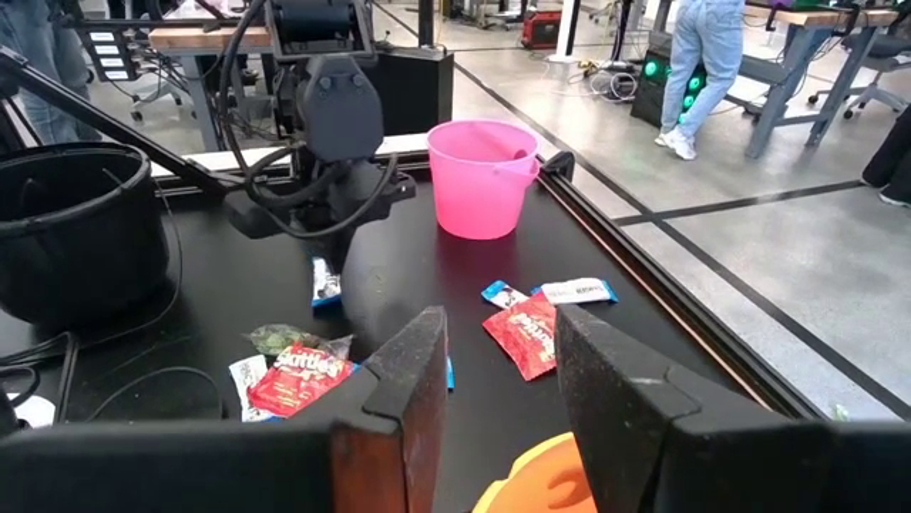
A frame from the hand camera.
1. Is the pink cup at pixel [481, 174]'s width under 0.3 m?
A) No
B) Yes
B)
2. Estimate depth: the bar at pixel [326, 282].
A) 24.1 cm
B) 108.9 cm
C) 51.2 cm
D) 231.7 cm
C)
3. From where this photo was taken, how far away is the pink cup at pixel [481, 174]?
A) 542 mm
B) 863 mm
A)
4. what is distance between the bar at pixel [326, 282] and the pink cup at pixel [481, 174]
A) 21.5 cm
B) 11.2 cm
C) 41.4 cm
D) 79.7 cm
A)
